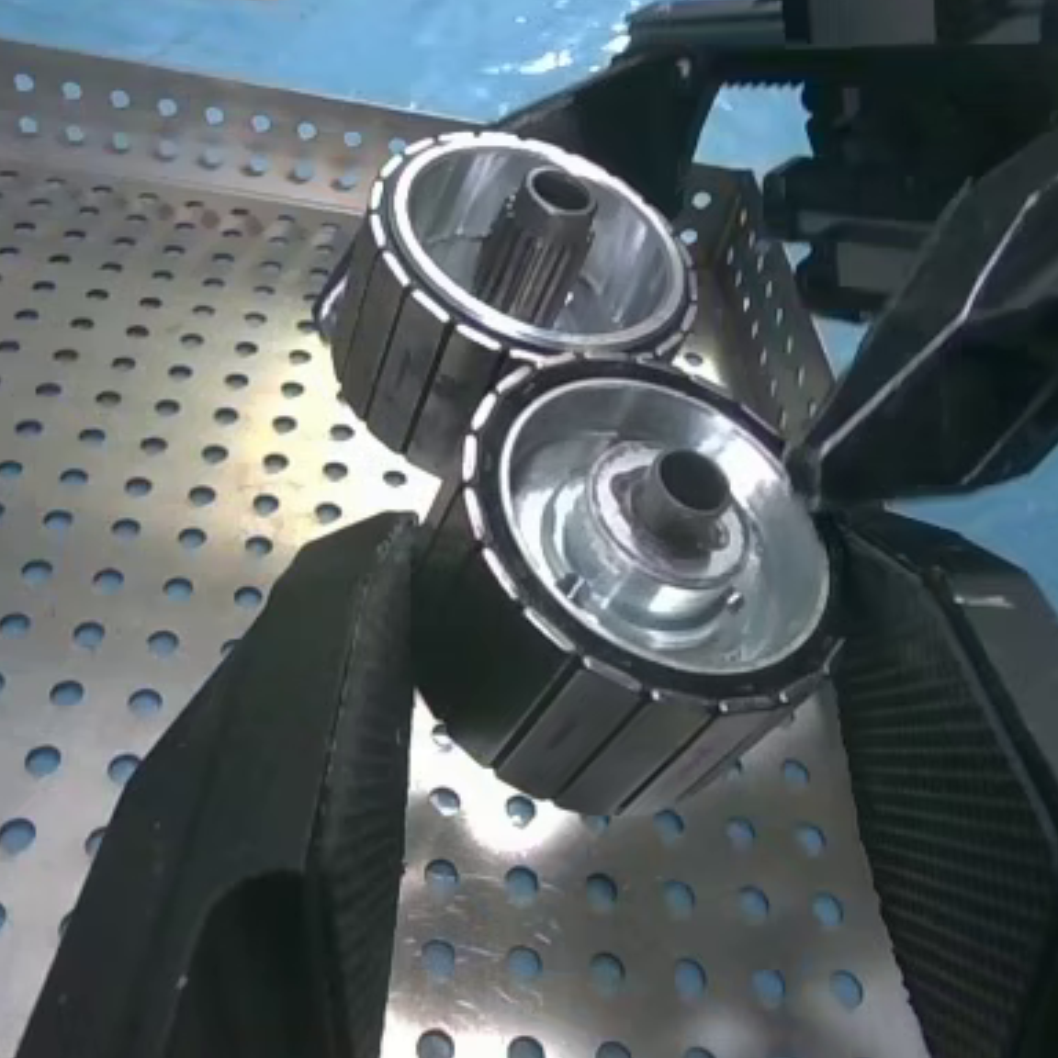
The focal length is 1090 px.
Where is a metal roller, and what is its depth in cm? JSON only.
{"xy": [624, 577], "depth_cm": 9.1}
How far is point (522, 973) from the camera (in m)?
0.185
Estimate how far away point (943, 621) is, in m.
0.078
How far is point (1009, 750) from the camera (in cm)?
6.6
